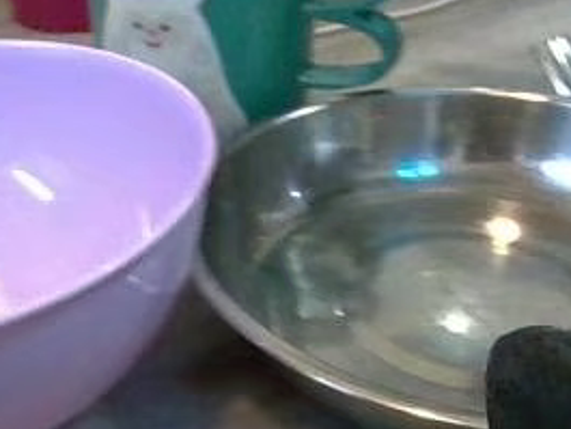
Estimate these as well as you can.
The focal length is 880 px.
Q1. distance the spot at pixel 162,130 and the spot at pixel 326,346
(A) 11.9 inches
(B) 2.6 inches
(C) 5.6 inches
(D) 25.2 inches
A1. B

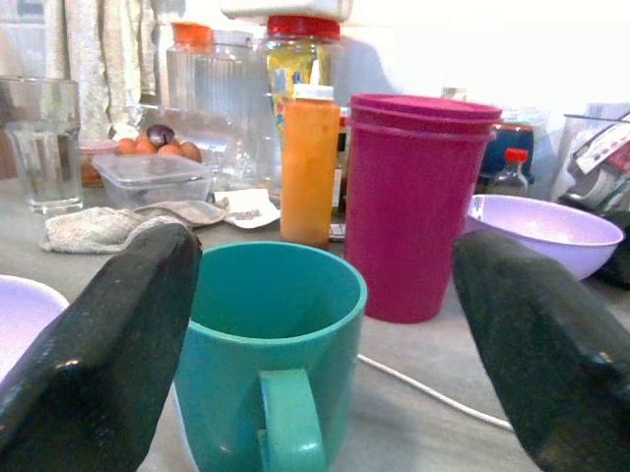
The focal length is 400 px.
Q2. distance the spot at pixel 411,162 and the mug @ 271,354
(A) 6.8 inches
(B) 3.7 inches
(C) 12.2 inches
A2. A

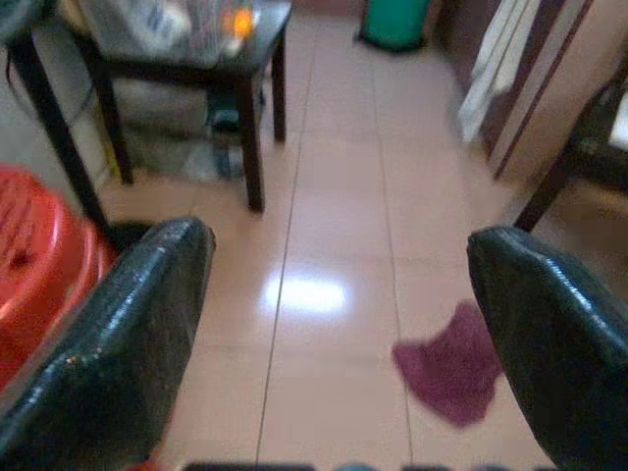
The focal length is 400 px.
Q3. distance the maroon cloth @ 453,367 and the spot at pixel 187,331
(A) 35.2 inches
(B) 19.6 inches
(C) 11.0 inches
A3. A

